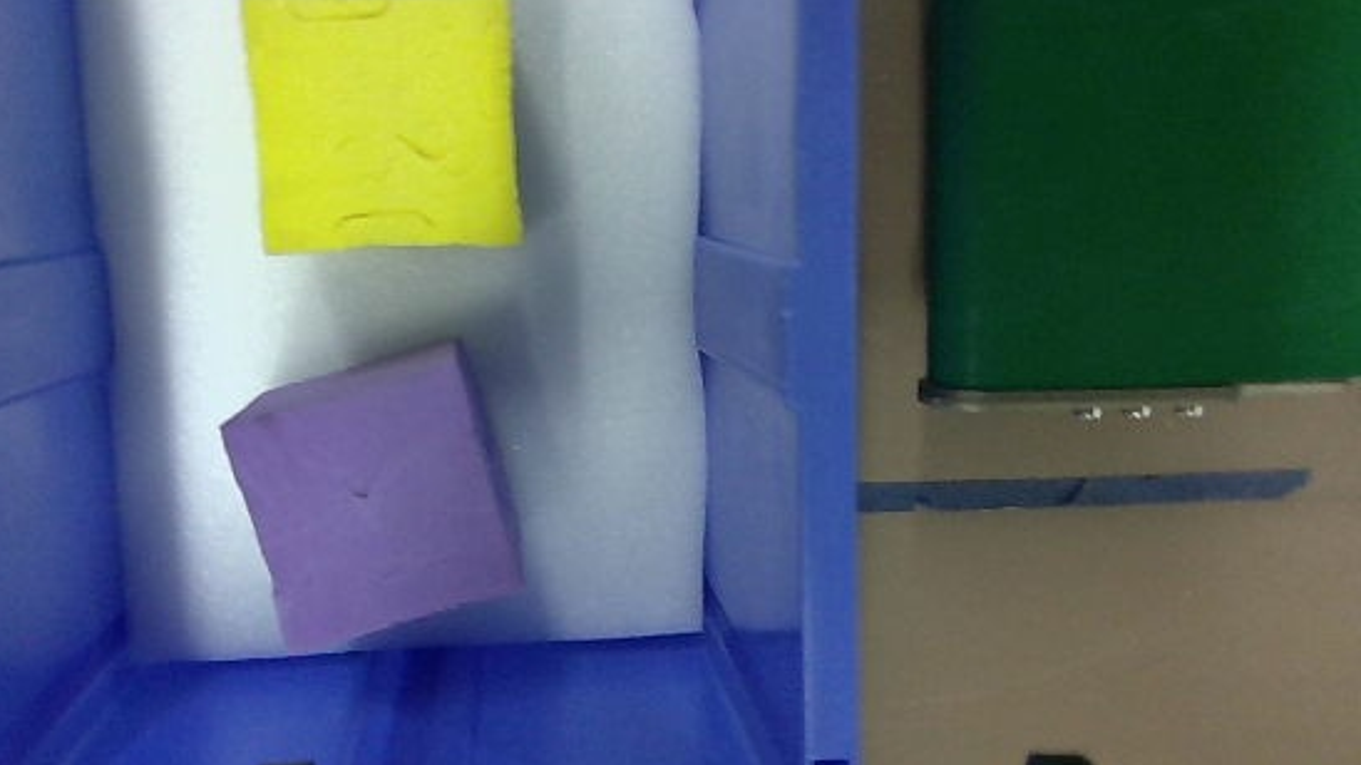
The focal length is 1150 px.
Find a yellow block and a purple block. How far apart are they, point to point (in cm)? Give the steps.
Yellow block: pixel (386, 117), depth ~ 25.9 cm
Purple block: pixel (376, 495), depth ~ 27.2 cm
Difference in the image plane ~ 8.7 cm
Depth difference = 27.2 - 25.9 = 1.3 cm
Straight-line distance = sqrt(difference in the image plane**2 + depth difference**2) = sqrt(8.7**2 + 1.3**2) = 8.8 cm
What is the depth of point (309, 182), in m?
0.26
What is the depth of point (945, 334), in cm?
30.2
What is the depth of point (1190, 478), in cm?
37.6
